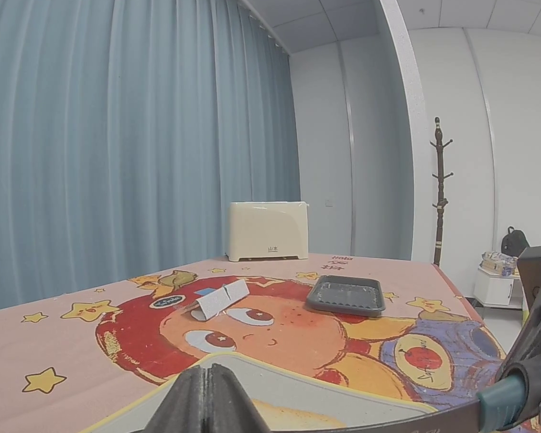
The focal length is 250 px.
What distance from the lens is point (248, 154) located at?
6.465ft

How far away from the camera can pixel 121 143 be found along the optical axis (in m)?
0.964

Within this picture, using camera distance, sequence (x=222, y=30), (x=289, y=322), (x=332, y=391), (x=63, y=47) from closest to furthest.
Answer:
(x=332, y=391) → (x=289, y=322) → (x=63, y=47) → (x=222, y=30)

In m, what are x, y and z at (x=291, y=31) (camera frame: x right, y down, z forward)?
(0.360, -2.121, 2.607)

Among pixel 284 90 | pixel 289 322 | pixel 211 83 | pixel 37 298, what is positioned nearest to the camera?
pixel 289 322

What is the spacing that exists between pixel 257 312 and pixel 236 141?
165.0 centimetres

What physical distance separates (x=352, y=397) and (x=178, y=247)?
1.233 metres

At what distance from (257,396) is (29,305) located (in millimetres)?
364

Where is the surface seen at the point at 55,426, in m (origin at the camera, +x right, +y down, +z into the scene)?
(-0.127, 0.134, 0.082)

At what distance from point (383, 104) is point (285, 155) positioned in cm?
126.4

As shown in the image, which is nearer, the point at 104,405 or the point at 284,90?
the point at 104,405

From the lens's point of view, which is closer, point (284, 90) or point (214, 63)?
point (214, 63)

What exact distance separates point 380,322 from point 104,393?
313 mm

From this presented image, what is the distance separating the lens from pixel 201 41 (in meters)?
1.477

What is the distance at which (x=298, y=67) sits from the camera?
302.7 centimetres

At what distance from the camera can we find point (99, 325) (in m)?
0.233

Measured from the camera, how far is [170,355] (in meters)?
0.198

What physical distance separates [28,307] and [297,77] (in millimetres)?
3456

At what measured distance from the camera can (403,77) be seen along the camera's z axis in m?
1.556

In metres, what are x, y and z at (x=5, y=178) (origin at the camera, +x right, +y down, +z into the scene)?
(-0.798, -0.153, 0.488)

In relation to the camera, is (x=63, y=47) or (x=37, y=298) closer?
(x=37, y=298)

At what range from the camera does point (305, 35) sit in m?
2.681

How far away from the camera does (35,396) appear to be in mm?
99
